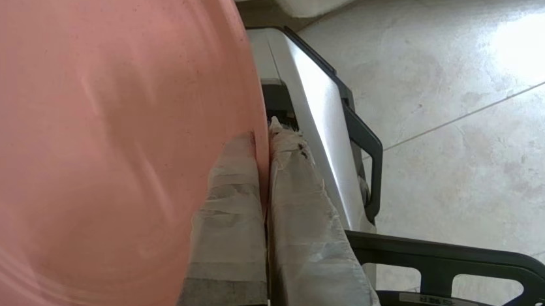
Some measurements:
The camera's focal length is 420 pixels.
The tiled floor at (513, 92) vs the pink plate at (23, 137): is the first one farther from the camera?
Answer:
yes
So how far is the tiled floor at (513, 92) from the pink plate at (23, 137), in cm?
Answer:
92.1
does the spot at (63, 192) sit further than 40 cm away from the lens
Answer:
no
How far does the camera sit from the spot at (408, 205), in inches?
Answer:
38.8
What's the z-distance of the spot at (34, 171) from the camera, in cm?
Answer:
20.0
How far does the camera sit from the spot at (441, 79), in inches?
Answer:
36.0
